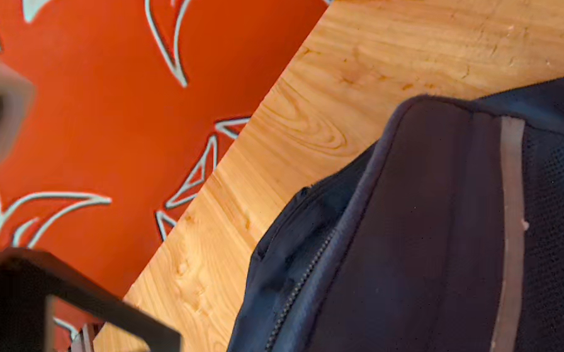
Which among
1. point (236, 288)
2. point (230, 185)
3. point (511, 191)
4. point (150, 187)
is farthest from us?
point (150, 187)

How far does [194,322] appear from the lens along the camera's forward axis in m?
0.41

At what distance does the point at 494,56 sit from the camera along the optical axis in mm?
327

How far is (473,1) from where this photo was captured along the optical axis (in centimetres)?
36.4

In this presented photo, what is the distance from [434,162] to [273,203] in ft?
0.88

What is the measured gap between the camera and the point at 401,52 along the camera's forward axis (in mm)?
394

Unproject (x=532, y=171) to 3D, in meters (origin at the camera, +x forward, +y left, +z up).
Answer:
(0.165, -0.096, 0.001)

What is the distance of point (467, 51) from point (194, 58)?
0.30 m

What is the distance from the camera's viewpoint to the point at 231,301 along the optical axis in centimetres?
39.1

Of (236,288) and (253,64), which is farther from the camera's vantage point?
(253,64)

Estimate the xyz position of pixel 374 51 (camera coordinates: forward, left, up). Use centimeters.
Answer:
(41.8, -8.7, 10.8)

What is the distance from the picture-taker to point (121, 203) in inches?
20.80

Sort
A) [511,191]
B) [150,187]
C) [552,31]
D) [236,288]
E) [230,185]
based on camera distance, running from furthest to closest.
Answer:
1. [150,187]
2. [230,185]
3. [236,288]
4. [552,31]
5. [511,191]

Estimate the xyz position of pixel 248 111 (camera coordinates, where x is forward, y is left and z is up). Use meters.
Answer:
(0.565, 0.045, 0.076)

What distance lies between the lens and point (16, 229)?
480 millimetres

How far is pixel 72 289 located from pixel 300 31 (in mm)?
451

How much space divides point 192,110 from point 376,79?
0.24 m

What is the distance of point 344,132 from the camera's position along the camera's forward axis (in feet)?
1.29

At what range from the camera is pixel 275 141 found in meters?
0.46

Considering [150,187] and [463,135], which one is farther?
[150,187]

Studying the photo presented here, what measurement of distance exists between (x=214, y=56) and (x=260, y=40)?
0.06 m

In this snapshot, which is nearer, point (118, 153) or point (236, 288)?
point (236, 288)

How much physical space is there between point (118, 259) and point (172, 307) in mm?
149
